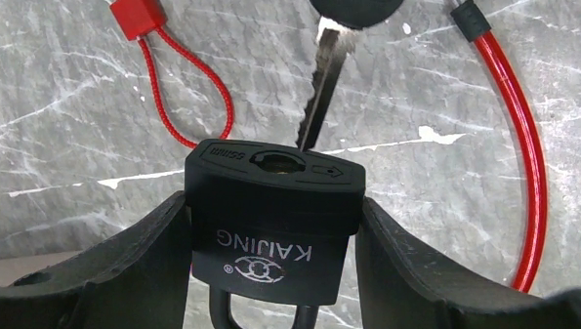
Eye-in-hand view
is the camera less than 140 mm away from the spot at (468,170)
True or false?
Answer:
False
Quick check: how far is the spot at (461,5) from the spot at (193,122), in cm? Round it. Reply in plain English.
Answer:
The vector from the spot at (461,5) to the spot at (193,122) has a length of 23 cm.
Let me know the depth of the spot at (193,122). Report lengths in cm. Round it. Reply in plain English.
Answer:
In this image, the depth of the spot at (193,122) is roughly 36 cm.
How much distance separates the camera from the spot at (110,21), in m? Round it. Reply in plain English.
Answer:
The spot at (110,21) is at a depth of 0.36 m.
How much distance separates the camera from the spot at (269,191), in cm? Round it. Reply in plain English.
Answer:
Relative to the camera, the spot at (269,191) sits at a depth of 12 cm.
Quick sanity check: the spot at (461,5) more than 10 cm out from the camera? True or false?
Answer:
True
